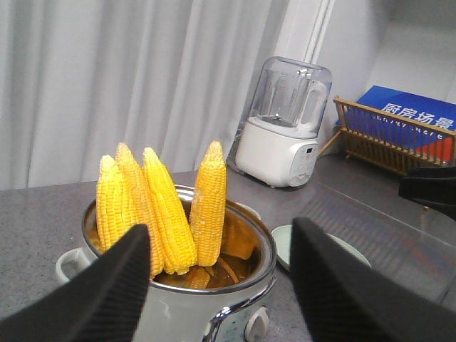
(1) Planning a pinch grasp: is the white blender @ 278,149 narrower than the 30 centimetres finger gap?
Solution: yes
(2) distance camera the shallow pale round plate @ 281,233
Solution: about 74.3 centimetres
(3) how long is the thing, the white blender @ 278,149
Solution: about 35.5 centimetres
